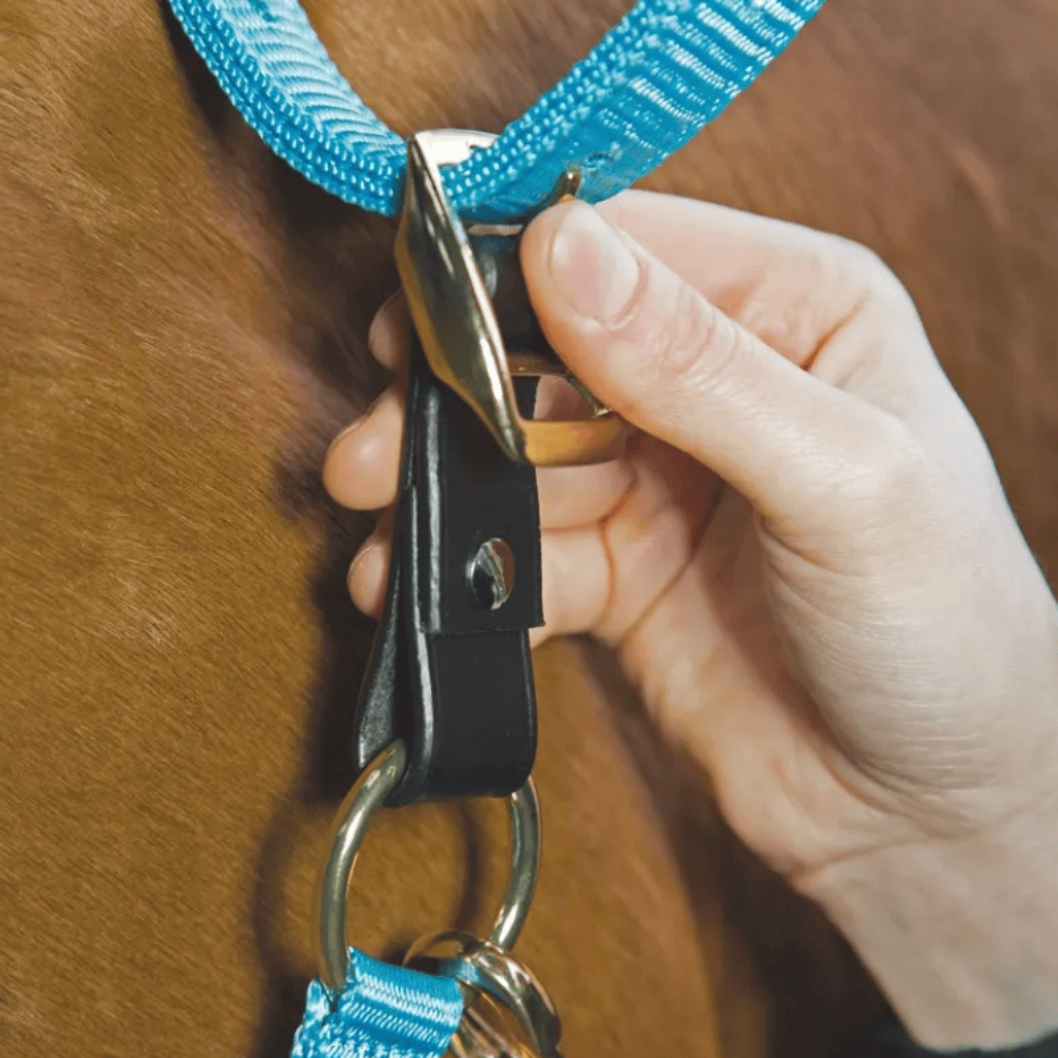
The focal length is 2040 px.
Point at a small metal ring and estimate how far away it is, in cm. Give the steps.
Pixel: (356, 831)
Opposite edges: (322, 878), (538, 836)
Apparent span = sqrt((538 - 322)^2 + (878 - 836)^2) = 220 px
Actual span: about 3.3 cm
Depth = focal length * actual span / apparent span = 2040 * 3.3 / 220 = 30.6 cm
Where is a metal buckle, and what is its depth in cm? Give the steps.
Pixel: (478, 323)
Opposite edges: (409, 140), (554, 463)
Apparent span = sqrt((554 - 409)^2 + (463 - 140)^2) = 354 px
Actual span: about 5.1 cm
Depth = focal length * actual span / apparent span = 2040 * 5.1 / 354 = 29.4 cm
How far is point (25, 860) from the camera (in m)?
0.30
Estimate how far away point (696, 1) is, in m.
0.29
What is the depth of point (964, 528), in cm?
38.8
